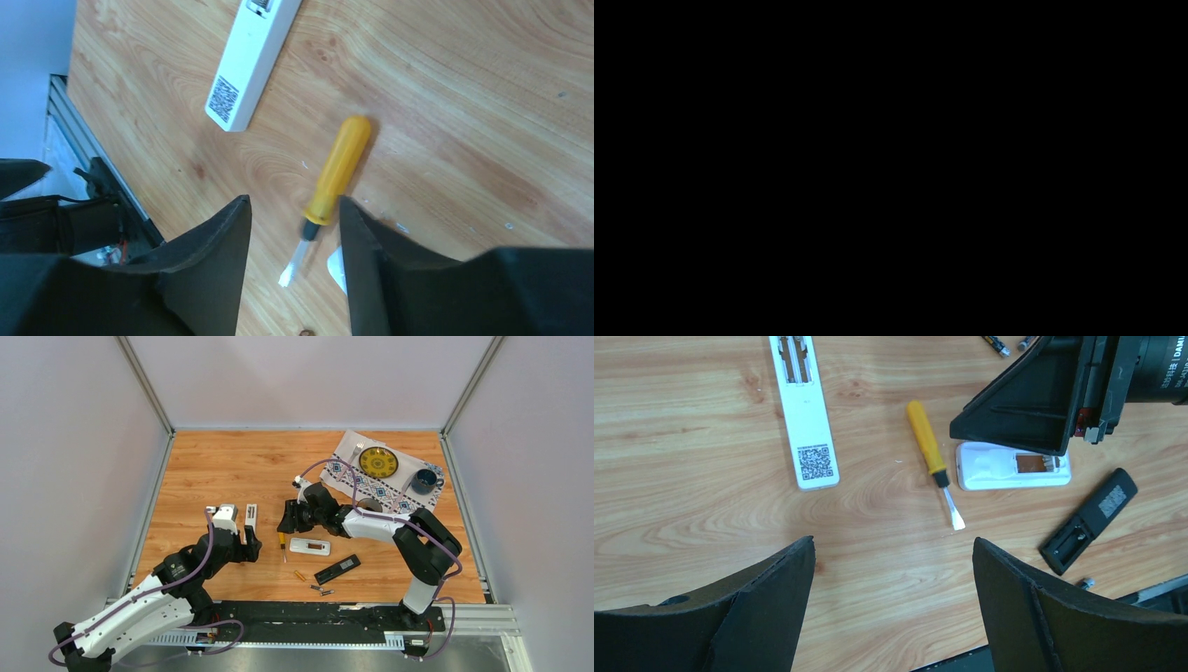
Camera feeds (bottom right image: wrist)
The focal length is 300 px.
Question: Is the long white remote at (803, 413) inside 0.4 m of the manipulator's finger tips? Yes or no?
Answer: Yes.

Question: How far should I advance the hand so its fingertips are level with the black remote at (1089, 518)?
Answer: Approx. 0.120 m.

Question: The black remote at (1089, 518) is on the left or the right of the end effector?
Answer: Right.

